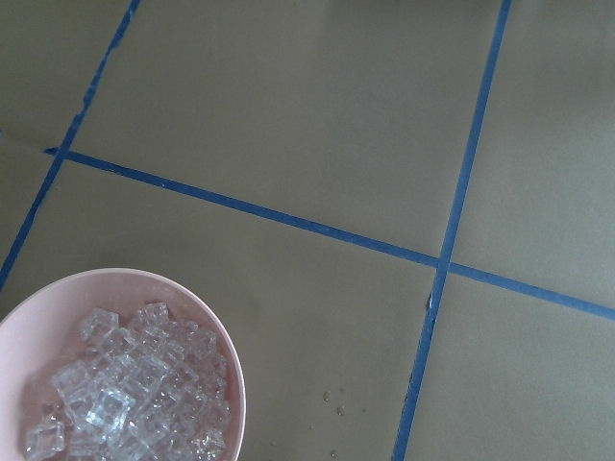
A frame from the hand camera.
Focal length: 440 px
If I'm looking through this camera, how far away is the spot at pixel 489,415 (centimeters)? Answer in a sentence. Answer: From the viewpoint of this photo, the spot at pixel 489,415 is 39.7 centimeters away.
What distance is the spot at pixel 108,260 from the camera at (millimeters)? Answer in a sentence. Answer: The depth of the spot at pixel 108,260 is 432 millimeters.
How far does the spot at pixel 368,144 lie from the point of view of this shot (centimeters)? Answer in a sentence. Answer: Measured from the camera, the spot at pixel 368,144 is 46.0 centimeters away.
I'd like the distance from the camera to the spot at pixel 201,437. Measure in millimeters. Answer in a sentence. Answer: The spot at pixel 201,437 lies at roughly 352 millimeters from the camera.
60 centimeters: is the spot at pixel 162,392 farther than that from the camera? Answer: Nope
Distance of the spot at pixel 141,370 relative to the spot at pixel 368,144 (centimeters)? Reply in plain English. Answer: Straight-line distance, the spot at pixel 368,144 to the spot at pixel 141,370: 30.0 centimeters.
